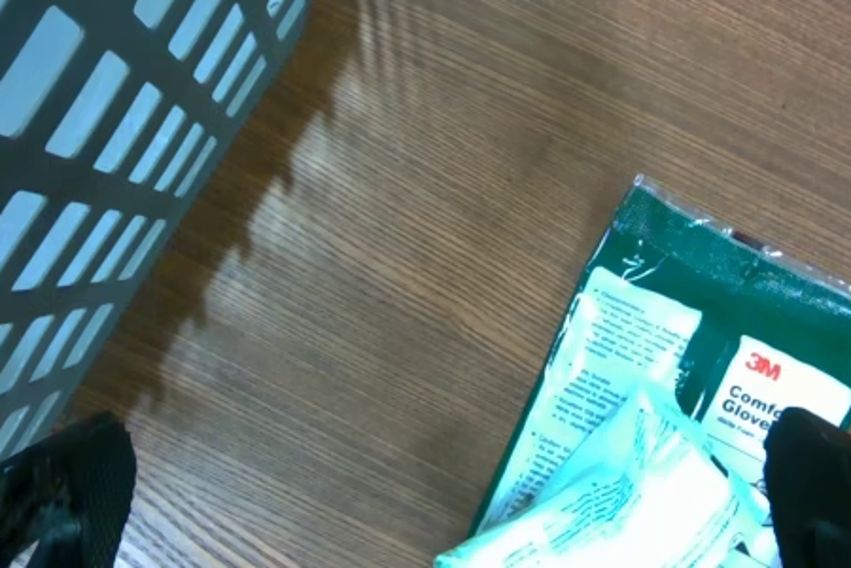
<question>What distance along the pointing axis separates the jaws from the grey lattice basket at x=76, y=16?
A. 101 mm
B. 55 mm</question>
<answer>B.</answer>
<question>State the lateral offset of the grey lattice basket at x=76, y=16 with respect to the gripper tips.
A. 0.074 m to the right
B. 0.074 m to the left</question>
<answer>B.</answer>
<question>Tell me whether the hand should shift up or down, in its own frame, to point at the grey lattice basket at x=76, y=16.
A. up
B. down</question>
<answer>A.</answer>
